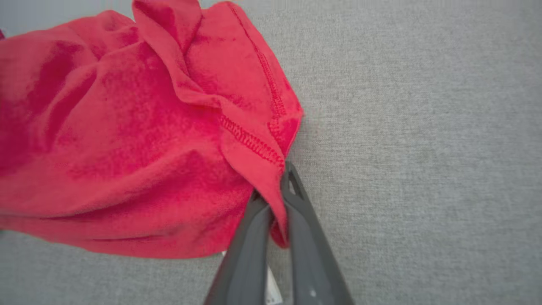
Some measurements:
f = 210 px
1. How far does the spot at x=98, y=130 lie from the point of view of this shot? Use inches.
5.4
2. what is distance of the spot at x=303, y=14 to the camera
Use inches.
8.1
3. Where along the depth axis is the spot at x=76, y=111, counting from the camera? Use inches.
5.5
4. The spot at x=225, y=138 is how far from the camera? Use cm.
11.9
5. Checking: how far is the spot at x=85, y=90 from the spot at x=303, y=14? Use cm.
20.2
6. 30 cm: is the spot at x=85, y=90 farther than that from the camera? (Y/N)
N
